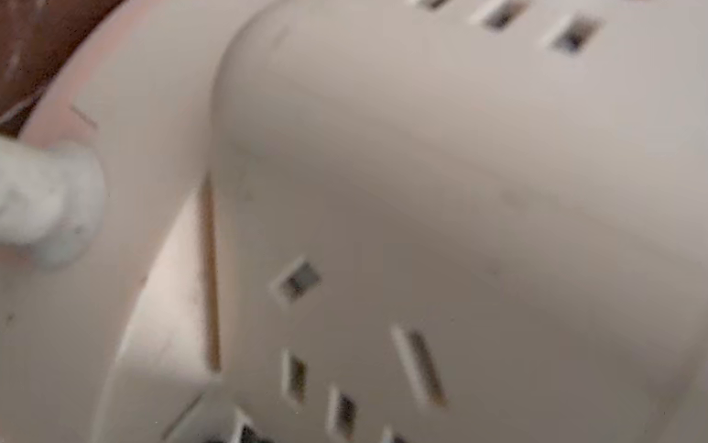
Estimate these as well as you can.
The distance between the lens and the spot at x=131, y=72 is 74mm.
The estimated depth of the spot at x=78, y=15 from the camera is 75mm.
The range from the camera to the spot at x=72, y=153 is 69mm.
